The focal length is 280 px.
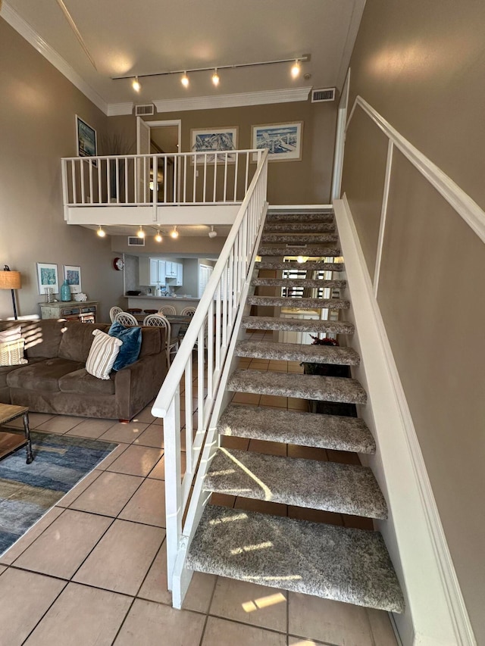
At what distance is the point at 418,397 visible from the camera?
4.07 feet

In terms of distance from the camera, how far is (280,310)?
5.23 meters

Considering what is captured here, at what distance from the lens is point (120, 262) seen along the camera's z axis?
6543 millimetres

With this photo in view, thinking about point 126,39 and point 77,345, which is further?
point 126,39

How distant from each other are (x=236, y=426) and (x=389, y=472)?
78 cm

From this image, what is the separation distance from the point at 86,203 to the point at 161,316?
8.71ft

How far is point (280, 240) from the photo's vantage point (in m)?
3.26

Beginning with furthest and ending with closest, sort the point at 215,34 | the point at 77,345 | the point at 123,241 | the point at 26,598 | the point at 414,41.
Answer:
the point at 123,241, the point at 215,34, the point at 77,345, the point at 414,41, the point at 26,598

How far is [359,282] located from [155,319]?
10.4 ft

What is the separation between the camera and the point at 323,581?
111 centimetres

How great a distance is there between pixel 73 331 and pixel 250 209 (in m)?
2.48

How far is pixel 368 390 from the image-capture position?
1.56m

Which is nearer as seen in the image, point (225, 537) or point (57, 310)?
point (225, 537)

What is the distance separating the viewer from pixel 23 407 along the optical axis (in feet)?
6.77

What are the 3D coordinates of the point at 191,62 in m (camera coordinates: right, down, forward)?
(-0.80, -4.08, 4.43)

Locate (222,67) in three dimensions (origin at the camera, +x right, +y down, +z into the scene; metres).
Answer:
(-0.32, -4.05, 4.47)

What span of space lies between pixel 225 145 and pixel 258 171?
328 cm

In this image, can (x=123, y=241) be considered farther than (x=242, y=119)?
Yes

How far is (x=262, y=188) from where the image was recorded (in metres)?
3.46

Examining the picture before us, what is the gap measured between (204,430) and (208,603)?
69 centimetres

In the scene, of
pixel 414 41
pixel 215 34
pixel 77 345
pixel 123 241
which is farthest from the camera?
pixel 123 241

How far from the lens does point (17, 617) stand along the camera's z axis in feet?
3.75

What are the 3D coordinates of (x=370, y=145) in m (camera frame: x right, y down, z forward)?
(1.04, -1.44, 2.30)
